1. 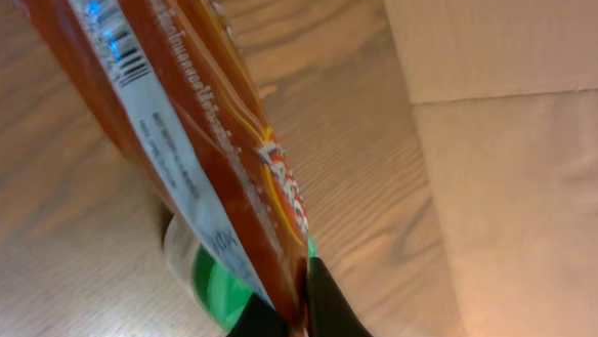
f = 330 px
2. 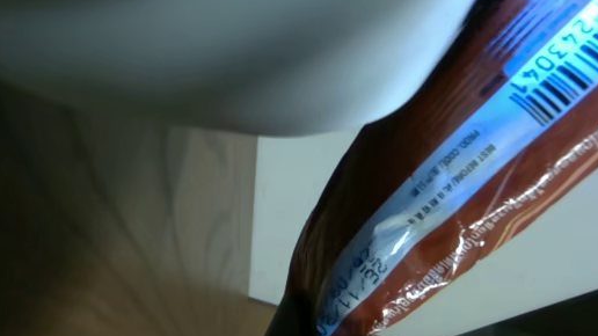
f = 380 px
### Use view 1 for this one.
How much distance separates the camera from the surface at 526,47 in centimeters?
28 centimeters

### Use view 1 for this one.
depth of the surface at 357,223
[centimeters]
34 centimeters

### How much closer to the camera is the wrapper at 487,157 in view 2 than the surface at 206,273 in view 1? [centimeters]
10 centimeters

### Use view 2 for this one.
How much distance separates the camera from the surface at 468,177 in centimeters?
6 centimeters

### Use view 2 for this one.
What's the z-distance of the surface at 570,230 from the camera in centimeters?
24 centimeters

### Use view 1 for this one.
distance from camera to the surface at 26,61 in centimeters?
17 centimeters

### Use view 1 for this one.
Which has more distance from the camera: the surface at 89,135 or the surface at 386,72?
The surface at 386,72

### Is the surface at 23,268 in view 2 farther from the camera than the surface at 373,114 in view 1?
No

